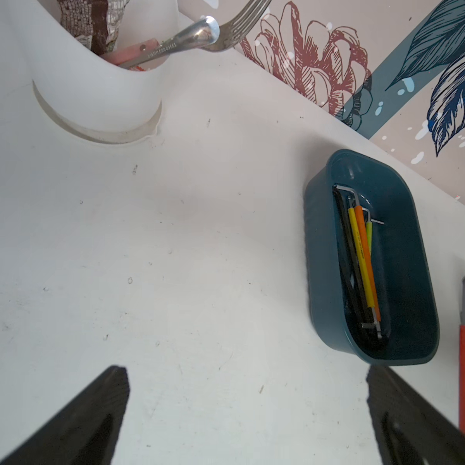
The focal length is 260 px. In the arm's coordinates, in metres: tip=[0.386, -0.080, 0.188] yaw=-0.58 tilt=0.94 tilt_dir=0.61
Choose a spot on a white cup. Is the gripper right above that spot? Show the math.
White cup: at (99, 93)
Where the gripper would land: (162, 353)
Gap right in the picture ≈ -0.083 m
Gap up in the picture ≈ 0.176 m
Picture right, in the arm's axes = (cos(yaw), sin(yaw)) = (cos(-0.58), sin(-0.58)) = (0.836, -0.548)
Picture up, in the arm's axes = (-sin(yaw), cos(yaw)) = (0.548, 0.836)
Move = gap right × picture right + gap up × picture up = -0.083 × (0.836, -0.548) + 0.176 × (0.548, 0.836) = (0.027, 0.193) m
Goal = tip + move = (0.386, -0.080) + (0.027, 0.193) = (0.413, 0.113) m
Length of the move = √(0.027² + 0.193²) = 0.195 m
Lined up (within 0.02 m)? 0.195 ≥ 0.02, so no
